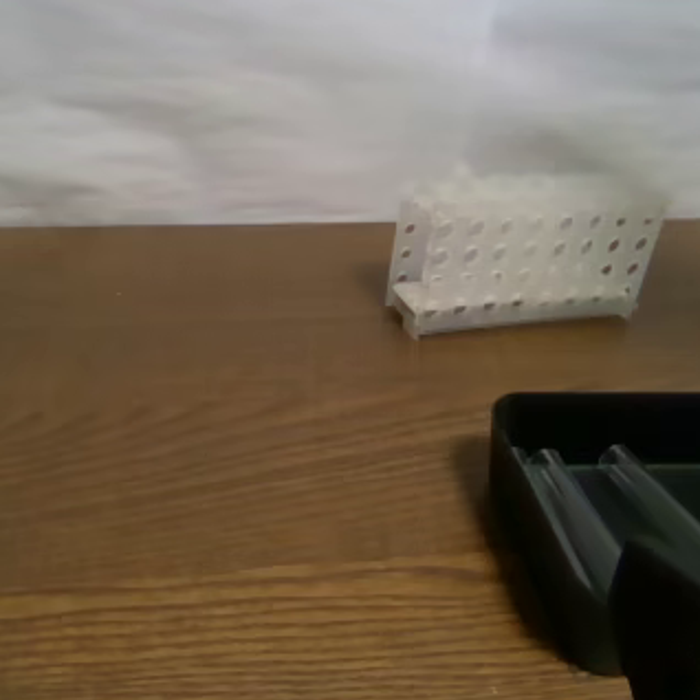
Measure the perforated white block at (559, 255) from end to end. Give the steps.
True size ≈ 18.2 cm
Opposite edges: (392, 255), (650, 255)
Apparent size = 650 − 392 = 258 px
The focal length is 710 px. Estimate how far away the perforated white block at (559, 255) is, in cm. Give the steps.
Depth = focal length × true size / apparent size = 710 × 18.2 / 258 = 50.1 cm
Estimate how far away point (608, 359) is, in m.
0.47
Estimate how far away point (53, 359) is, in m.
0.45
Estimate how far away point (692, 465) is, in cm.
38.0
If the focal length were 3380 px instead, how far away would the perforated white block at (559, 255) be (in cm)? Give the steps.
Depth = focal length × true size / apparent size = 3380 × 18.2 / 258 = 238.4 cm
